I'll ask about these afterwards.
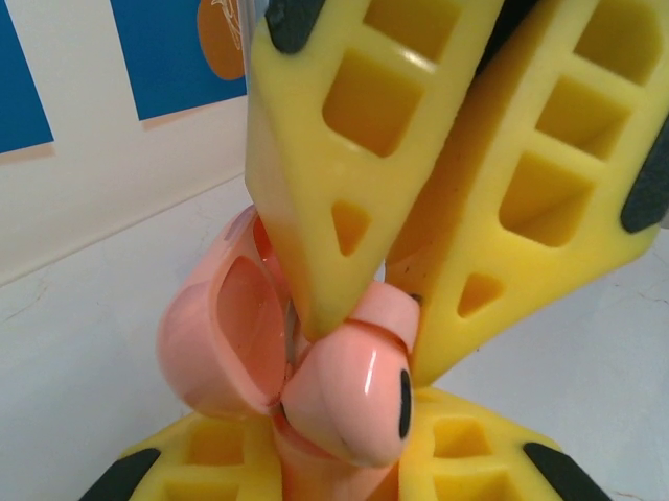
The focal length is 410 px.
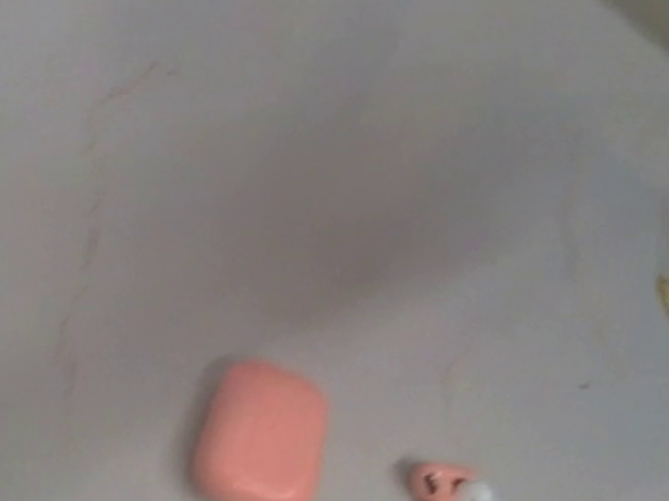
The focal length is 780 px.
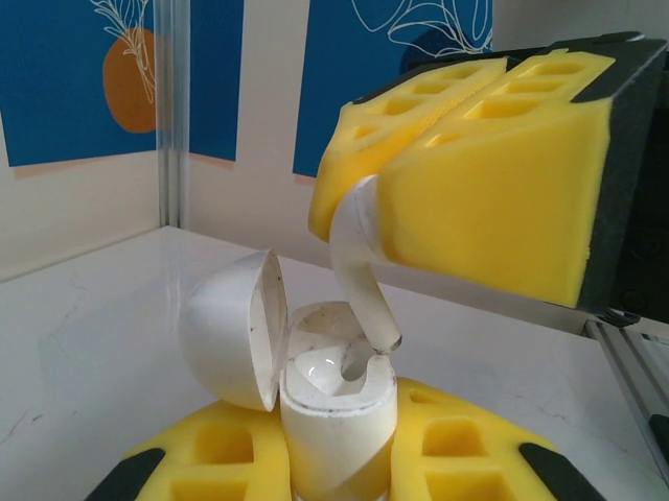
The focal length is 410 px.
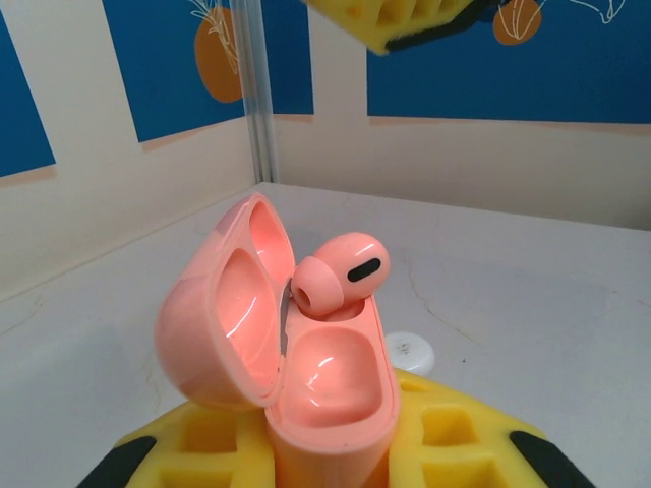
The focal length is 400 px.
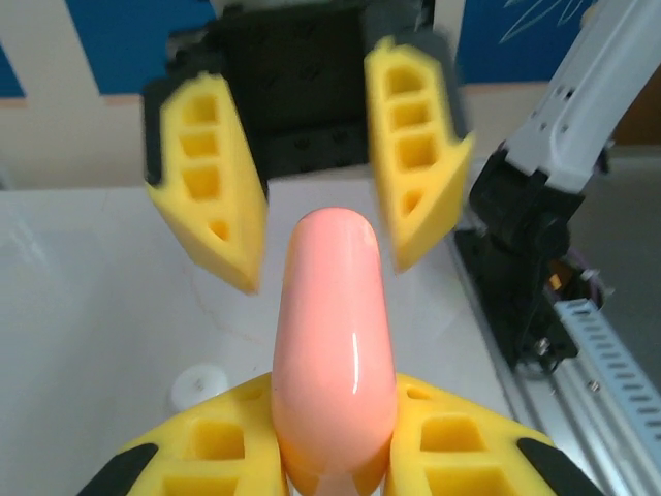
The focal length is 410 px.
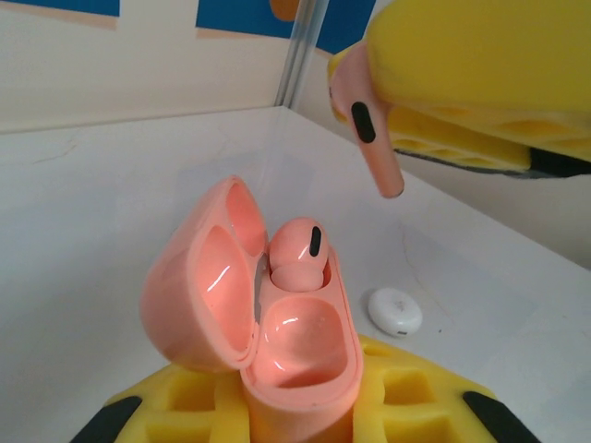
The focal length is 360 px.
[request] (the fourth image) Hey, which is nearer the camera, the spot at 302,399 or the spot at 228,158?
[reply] the spot at 302,399
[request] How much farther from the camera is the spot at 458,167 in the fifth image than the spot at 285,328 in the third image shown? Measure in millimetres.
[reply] 25 millimeters
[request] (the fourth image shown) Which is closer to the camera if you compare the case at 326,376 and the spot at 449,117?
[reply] the case at 326,376
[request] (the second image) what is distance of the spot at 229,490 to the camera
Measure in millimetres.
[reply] 258 millimeters
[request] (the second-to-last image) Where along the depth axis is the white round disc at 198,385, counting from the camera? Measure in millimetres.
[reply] 343 millimeters
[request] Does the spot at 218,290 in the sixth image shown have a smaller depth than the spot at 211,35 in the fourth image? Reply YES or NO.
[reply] YES
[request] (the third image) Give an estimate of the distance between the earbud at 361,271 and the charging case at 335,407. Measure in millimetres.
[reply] 22 millimeters
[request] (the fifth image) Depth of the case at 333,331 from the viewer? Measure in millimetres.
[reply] 65 millimeters
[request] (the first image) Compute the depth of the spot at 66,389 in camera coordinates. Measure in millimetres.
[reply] 317 millimeters
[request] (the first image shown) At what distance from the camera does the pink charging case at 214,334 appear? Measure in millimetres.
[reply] 56 millimeters
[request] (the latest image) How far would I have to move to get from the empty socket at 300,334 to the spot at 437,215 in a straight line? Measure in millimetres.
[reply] 529 millimeters
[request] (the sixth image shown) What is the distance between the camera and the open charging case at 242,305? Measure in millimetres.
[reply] 71 millimeters
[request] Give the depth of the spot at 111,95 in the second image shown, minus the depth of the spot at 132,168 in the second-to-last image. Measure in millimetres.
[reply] -309 millimeters
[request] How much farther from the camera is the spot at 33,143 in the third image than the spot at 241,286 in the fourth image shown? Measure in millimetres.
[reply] 451 millimeters
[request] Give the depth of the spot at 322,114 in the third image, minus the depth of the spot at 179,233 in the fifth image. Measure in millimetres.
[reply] 535 millimeters
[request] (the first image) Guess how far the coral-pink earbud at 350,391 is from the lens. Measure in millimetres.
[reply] 49 millimeters
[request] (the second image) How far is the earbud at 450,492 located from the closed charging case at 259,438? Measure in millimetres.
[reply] 85 millimeters
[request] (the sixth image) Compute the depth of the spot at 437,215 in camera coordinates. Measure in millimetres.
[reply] 556 millimeters
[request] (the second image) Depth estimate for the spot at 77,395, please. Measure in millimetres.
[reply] 274 millimeters
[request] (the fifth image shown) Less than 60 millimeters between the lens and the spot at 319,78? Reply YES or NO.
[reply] NO
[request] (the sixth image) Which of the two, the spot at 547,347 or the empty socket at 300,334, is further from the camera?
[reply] the spot at 547,347
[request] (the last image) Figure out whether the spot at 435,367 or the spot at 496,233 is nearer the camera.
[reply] the spot at 435,367
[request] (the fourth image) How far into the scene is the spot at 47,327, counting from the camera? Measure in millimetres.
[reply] 402 millimeters
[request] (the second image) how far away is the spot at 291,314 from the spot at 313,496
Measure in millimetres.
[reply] 83 millimeters
